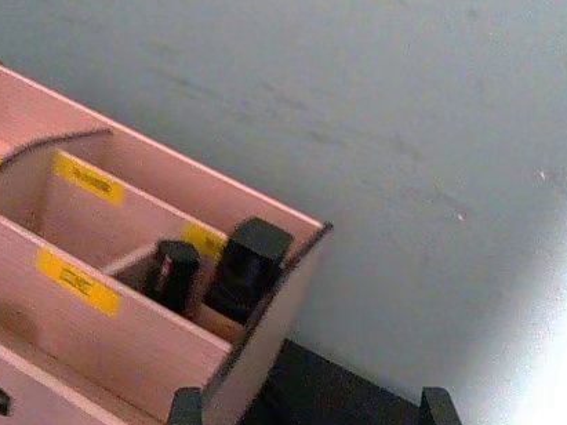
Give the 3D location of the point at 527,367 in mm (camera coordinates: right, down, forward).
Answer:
(192, 122, 419)

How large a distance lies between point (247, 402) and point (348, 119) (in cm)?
21.4

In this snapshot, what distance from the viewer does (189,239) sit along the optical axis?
31.0 centimetres

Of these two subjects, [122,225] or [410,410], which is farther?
[410,410]

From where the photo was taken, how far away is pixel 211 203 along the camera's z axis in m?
0.36

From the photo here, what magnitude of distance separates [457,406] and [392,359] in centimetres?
6.6

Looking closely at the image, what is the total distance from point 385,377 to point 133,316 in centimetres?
27.0

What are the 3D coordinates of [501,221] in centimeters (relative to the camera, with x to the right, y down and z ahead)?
(15.9, 0.7, 39.5)

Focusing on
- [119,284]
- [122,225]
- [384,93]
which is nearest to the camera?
[119,284]

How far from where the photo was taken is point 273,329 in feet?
1.00

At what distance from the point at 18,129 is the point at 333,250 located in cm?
25.6

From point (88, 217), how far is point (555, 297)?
0.33 metres

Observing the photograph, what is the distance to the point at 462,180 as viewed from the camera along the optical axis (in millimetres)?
396

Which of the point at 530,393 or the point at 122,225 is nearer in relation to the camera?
the point at 122,225

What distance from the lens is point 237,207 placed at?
13.93 inches

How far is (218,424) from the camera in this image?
27.6 centimetres

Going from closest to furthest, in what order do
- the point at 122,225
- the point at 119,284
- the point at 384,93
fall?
the point at 119,284, the point at 122,225, the point at 384,93

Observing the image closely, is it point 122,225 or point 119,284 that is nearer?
point 119,284

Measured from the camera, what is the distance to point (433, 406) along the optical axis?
150 millimetres

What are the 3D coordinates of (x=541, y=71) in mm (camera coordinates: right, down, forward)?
(171, -94, 361)

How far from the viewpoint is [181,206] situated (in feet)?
1.21

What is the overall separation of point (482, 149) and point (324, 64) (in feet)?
0.42

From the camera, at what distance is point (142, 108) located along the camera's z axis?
458 mm
